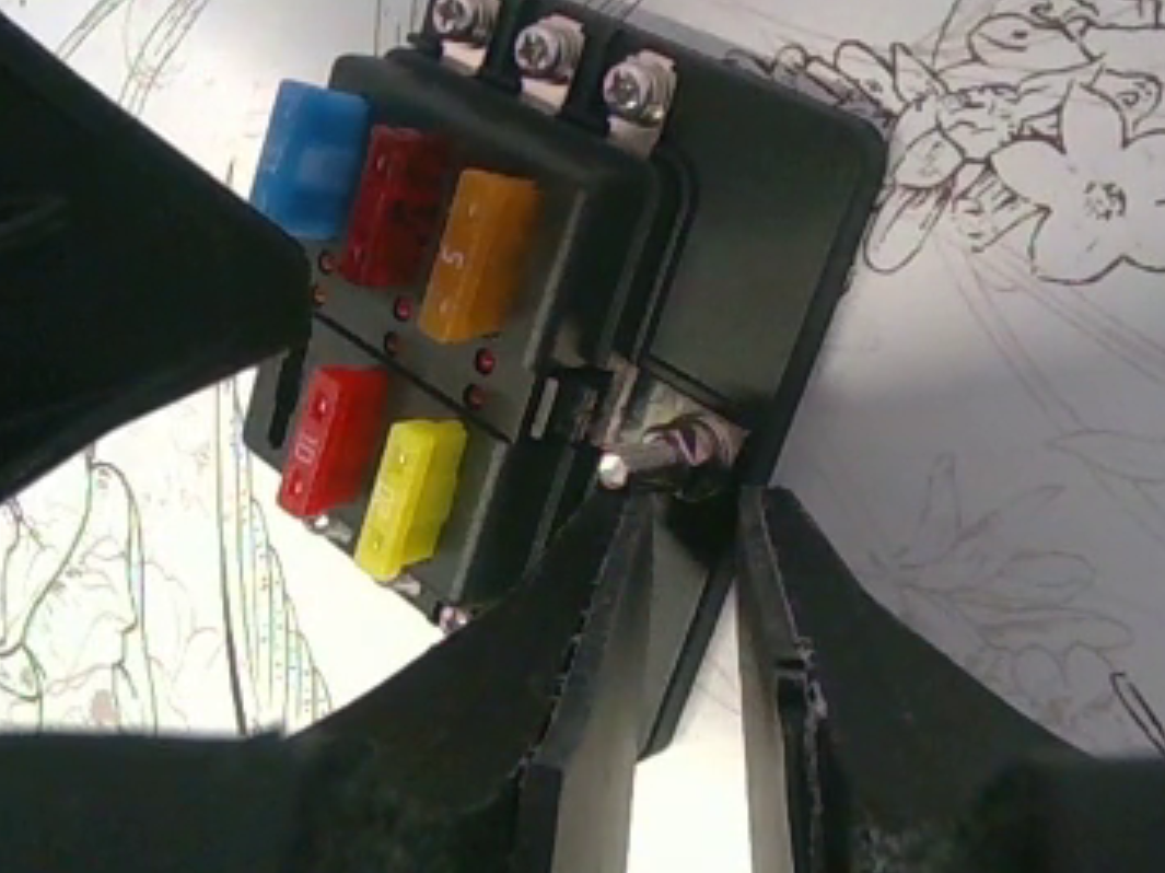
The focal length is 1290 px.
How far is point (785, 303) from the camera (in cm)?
14.7
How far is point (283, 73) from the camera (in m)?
0.199
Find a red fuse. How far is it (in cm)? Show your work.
Pixel: (342, 405)
Edges: (315, 513), (355, 367)
Apparent size = √((355 − 315)² + (513 − 367)²) = 151 px
True size ≈ 1.9 cm
Distance from the camera = focal length × true size / apparent size = 1290 × 1.9 / 151 = 16.2 cm
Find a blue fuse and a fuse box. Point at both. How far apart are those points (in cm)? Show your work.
Blue fuse: at (313, 152), depth ≈ 15.5 cm
Fuse box: at (575, 228), depth ≈ 14.4 cm
Difference across the image ≈ 3.5 cm
Depth difference = 15.5 − 14.4 = 1.1 cm
Total distance = √(difference across the image² + depth difference²) = √(3.5² + 1.1²) = 3.7 cm
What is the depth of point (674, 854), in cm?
16.6
